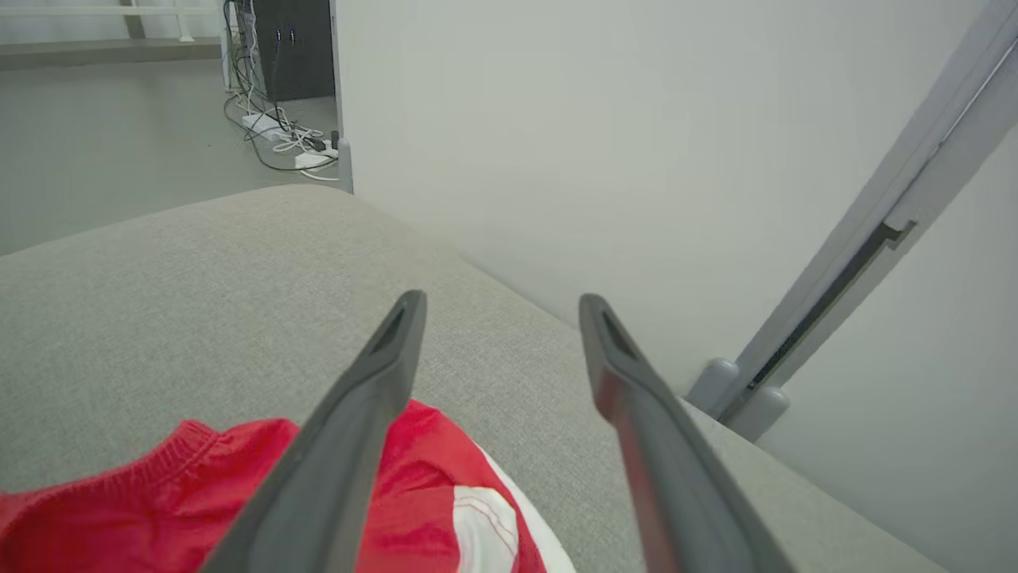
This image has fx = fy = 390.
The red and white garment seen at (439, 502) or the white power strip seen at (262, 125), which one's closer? The red and white garment.
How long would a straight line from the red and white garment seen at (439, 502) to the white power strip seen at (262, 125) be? About 177.9 centimetres.
